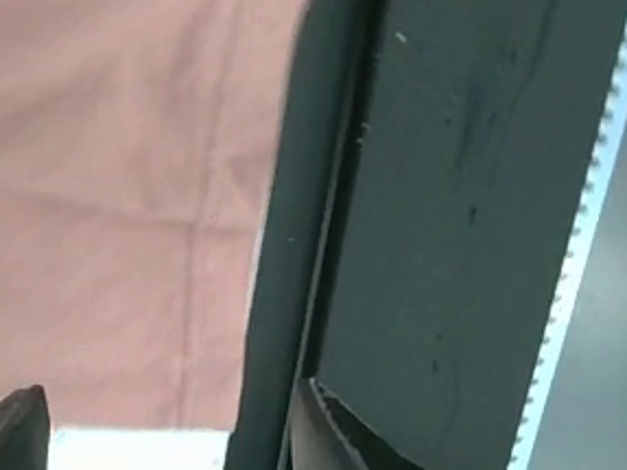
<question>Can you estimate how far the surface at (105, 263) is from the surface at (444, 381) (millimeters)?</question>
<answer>175 millimeters</answer>
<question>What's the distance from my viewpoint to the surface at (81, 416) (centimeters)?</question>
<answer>35.8 centimeters</answer>
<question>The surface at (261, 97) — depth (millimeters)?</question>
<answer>350 millimeters</answer>
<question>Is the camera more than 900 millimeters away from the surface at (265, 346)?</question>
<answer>no</answer>
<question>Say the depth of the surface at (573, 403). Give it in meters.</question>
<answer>0.455 meters</answer>
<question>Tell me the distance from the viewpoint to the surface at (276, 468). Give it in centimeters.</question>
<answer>40.3 centimeters</answer>
